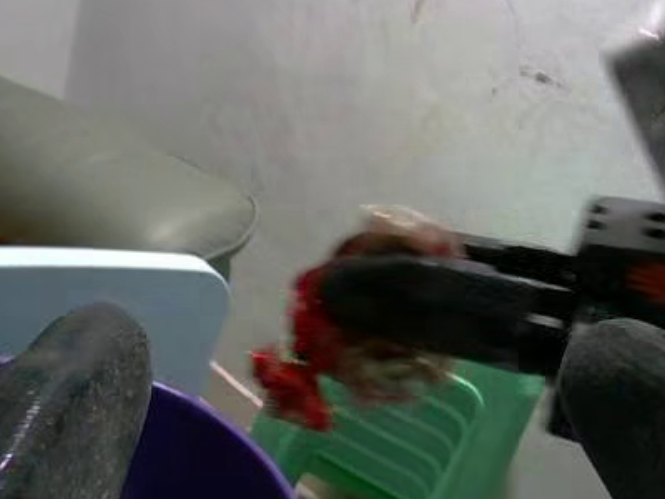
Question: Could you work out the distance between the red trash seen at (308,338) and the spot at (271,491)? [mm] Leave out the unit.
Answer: 234

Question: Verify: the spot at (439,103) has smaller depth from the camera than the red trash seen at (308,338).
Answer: no

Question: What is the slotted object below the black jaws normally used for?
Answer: Holding or carrying things

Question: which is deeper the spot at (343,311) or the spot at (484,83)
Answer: spot at (484,83)

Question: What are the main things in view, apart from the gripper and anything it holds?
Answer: Green basket, purple container, pale blue panel, rounded beige object

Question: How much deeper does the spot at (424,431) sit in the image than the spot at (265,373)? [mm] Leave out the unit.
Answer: 577

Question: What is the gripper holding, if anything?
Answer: A crumpled red and clear wrapper-like item

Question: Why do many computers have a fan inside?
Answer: The fan moves air over the parts to keep them from overheating.

